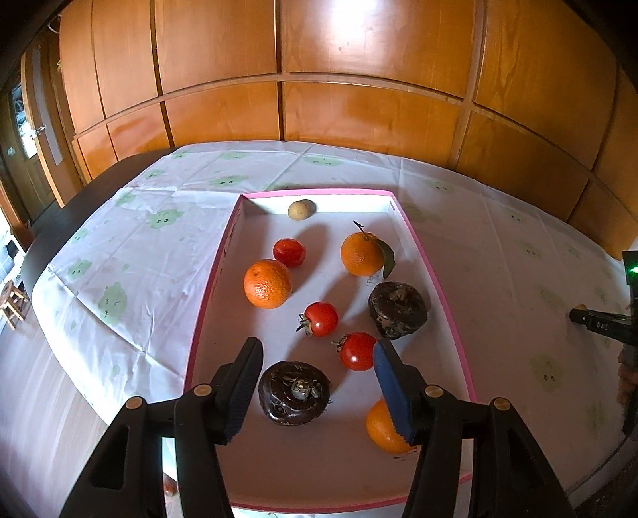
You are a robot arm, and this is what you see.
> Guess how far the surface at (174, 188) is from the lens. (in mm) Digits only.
360
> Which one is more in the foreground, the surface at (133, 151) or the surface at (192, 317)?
surface at (192, 317)
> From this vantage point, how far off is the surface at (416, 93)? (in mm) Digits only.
342
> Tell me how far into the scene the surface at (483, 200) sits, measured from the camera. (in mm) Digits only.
356
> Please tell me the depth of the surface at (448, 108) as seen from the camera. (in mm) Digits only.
342
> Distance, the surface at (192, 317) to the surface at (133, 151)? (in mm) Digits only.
845
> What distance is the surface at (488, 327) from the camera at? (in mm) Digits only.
194
